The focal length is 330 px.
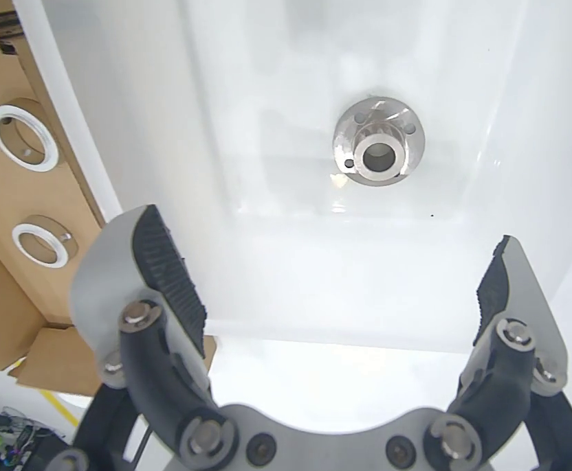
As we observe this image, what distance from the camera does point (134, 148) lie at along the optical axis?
0.771 feet

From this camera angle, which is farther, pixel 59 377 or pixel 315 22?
pixel 59 377

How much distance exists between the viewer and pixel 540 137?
17.6cm

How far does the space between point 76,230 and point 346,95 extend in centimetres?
25.4

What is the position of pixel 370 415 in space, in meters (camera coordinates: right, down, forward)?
(0.114, 0.246, 0.441)

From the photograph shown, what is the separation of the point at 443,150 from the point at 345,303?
16.3 centimetres

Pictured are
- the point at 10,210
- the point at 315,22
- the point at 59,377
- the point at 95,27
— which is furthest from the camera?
the point at 59,377

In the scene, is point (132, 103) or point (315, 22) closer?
point (315, 22)

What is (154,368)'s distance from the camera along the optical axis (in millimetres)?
74

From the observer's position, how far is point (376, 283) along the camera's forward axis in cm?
27.6

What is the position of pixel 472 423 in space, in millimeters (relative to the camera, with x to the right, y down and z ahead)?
(36, 37, 60)

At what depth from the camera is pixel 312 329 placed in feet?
1.086

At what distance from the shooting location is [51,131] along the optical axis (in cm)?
22.8

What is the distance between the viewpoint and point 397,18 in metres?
0.156

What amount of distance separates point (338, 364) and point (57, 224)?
303mm

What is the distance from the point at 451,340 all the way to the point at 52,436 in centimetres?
381.2

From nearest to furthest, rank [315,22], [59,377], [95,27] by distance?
[315,22] → [95,27] → [59,377]

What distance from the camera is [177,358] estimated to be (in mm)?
82

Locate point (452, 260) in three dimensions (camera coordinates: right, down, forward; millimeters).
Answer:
(131, 20, 246)

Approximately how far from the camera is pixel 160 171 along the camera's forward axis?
24.7 centimetres

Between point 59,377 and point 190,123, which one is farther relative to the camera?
point 59,377

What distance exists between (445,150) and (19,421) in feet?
13.301

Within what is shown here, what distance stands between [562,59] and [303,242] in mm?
200
